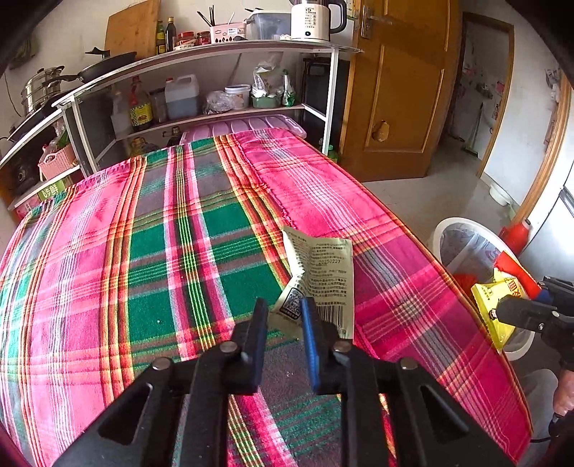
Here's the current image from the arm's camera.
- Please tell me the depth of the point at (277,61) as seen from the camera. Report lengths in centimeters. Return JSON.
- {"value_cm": 72}
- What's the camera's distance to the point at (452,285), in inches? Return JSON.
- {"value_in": 6}
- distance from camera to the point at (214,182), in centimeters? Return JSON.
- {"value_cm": 23}
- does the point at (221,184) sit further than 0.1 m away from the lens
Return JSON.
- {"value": true}
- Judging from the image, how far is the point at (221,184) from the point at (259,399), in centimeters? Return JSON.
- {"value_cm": 20}
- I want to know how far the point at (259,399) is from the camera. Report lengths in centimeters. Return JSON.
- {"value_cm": 10}
